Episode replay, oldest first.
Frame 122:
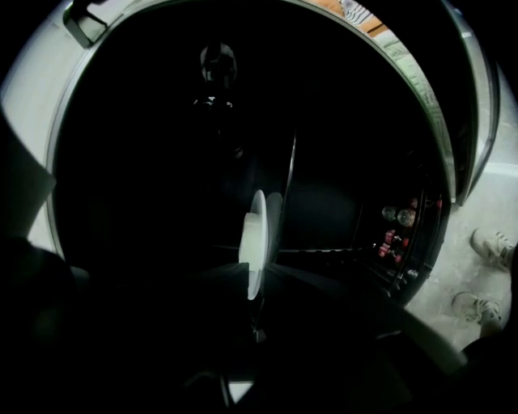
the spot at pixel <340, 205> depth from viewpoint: 37.3 cm
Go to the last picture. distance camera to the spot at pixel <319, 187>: 35.8 cm
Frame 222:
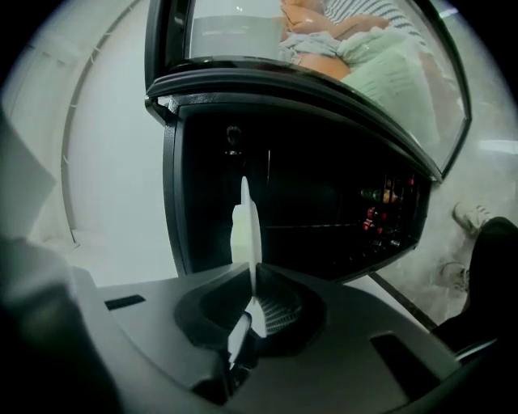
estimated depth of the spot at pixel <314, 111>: 16.1 cm
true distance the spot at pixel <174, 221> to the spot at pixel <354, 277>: 45.9 cm
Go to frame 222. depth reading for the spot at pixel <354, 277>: 26.8 cm
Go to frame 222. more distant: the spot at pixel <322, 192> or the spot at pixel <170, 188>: the spot at pixel <322, 192>
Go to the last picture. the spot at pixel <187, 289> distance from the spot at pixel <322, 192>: 54.7 cm
